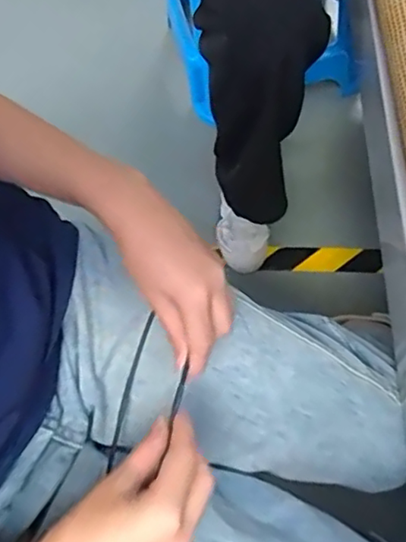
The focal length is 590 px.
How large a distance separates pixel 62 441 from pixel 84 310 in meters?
0.093

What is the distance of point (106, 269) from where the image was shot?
492 millimetres

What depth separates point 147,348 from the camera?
0.486m

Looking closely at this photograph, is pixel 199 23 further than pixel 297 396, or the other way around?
pixel 199 23

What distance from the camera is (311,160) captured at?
116.8 cm

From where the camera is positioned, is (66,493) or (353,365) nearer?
(66,493)

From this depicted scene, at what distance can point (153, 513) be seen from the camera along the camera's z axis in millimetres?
338

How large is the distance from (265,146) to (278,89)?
86mm

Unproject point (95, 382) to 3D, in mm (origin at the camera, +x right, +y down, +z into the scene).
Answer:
(-78, 80, 465)

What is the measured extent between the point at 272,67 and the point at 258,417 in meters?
0.398

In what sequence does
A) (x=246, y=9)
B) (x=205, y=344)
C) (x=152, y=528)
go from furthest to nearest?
1. (x=246, y=9)
2. (x=205, y=344)
3. (x=152, y=528)

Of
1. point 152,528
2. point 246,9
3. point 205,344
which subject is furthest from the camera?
point 246,9

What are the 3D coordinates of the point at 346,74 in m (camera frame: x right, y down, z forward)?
(0.269, -0.367, 1.043)

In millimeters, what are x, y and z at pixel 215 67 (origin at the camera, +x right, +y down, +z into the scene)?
(15, -258, 718)

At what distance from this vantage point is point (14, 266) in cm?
42.2

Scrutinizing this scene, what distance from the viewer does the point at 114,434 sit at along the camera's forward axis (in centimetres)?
48.0

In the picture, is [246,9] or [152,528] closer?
[152,528]

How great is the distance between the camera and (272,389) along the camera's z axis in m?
0.498

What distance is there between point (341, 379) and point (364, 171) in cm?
69.8

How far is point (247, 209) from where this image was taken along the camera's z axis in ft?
2.769

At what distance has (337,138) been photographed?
1.127 metres

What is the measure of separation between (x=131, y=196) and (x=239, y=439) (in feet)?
0.720

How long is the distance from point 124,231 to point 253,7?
36.4 cm
